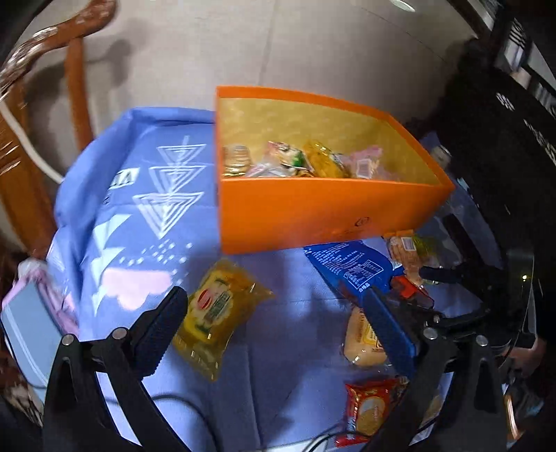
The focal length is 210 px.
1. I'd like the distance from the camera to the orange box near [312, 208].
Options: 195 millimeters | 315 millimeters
195 millimeters
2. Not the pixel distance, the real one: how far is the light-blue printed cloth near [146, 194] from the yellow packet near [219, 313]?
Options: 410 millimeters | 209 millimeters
209 millimeters
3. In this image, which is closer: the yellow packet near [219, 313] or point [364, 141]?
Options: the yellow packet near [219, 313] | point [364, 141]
the yellow packet near [219, 313]
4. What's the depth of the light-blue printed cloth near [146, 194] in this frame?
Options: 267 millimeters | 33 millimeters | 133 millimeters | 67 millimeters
267 millimeters
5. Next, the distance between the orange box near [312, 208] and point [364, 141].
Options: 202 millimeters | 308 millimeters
308 millimeters
